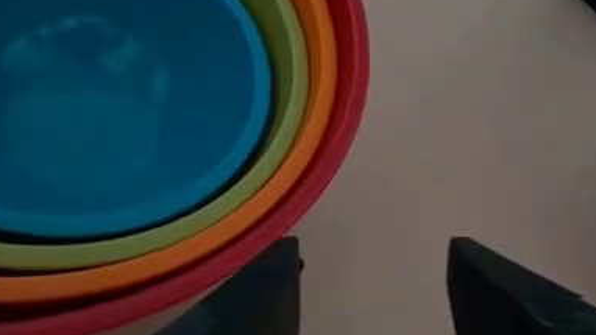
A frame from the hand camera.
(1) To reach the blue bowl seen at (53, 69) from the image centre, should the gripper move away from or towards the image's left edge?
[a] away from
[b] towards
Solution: b
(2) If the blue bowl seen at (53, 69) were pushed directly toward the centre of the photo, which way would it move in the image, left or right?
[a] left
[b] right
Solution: b
